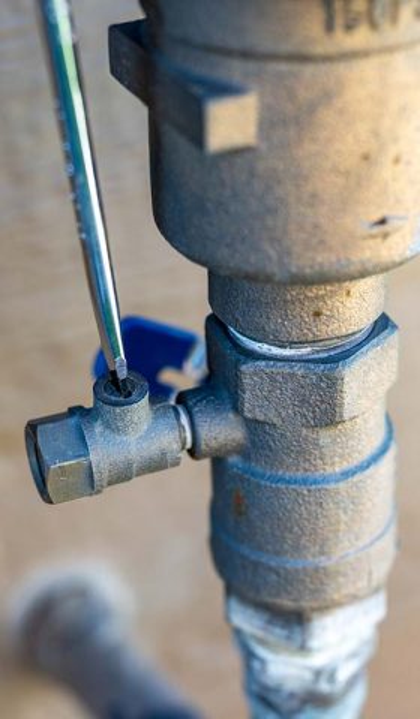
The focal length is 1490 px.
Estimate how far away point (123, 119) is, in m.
0.39
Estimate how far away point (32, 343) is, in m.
0.42
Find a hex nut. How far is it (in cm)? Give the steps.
Pixel: (59, 457)
Edges: (50, 417), (68, 501)
Size in pixels = √((68 - 50)² + (501 - 417)²) = 86 px
Actual size ≈ 1.7 cm
Distance from the camera = focal length × actual size / size in pixels = 1490 × 1.7 / 86 = 29.5 cm
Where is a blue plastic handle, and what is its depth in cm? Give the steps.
Pixel: (158, 352)
Edges: (99, 351), (204, 360)
Size in pixels = √((204 - 99)² + (360 - 351)²) = 105 px
Actual size ≈ 2.4 cm
Distance from the camera = focal length × actual size / size in pixels = 1490 × 2.4 / 105 = 34.1 cm
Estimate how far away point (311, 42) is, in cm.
24.3
